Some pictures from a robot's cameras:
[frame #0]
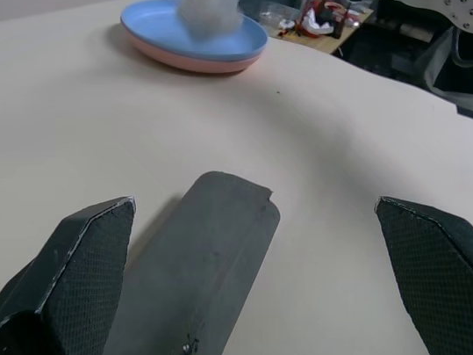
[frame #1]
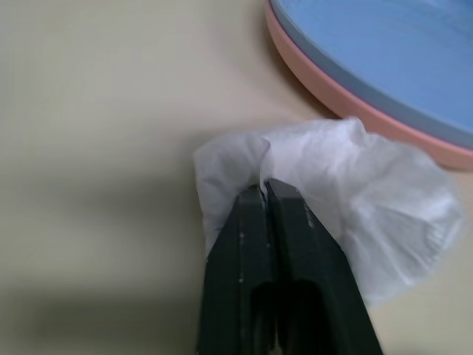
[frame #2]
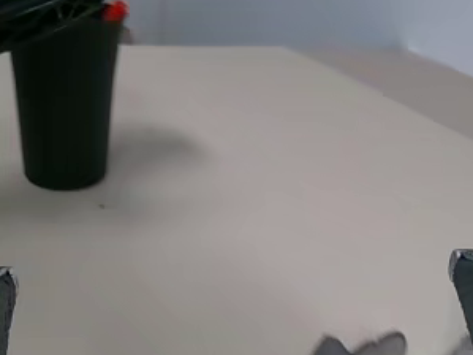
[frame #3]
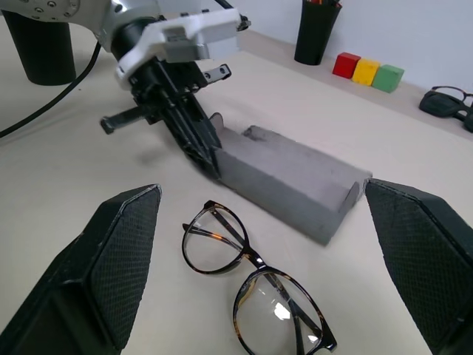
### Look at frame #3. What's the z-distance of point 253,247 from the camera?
208mm

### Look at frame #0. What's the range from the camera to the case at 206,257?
168mm

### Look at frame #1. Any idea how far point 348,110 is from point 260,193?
63mm

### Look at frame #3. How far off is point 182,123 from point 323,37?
438mm

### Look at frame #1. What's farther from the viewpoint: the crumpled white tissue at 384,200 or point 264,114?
point 264,114

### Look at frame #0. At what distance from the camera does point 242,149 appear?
304mm

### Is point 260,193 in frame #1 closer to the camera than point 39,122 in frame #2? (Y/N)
Y

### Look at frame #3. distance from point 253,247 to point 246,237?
11mm

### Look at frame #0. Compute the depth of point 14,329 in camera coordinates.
53mm

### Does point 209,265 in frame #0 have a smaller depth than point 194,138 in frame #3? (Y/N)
Y

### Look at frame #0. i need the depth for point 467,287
66mm

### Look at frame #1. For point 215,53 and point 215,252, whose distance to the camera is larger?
point 215,53

